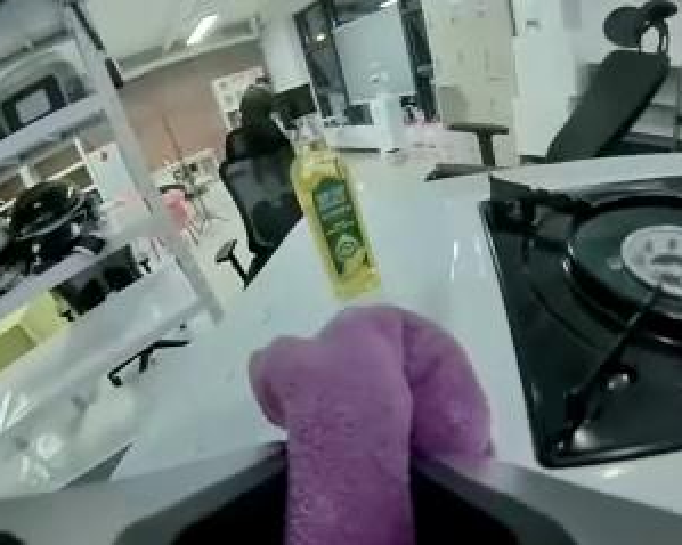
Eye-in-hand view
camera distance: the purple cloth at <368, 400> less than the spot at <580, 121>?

yes

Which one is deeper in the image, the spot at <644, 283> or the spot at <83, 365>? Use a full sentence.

Measured from the camera, the farther of the spot at <83, 365> and the spot at <644, 283> is the spot at <83, 365>.

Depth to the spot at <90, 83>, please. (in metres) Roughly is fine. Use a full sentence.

The distance from the camera to the spot at <90, 83> comes out to 0.97 m.

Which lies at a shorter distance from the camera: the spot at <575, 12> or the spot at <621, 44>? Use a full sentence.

Of the spot at <575, 12> and the spot at <621, 44>, nearest the camera position is the spot at <621, 44>.

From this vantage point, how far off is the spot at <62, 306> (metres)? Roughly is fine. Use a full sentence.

The depth at the spot at <62, 306> is 1.71 m.

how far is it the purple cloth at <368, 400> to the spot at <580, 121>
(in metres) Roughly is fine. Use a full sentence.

The 3D distance between the purple cloth at <368, 400> and the spot at <580, 121> comes to 1.31 m.

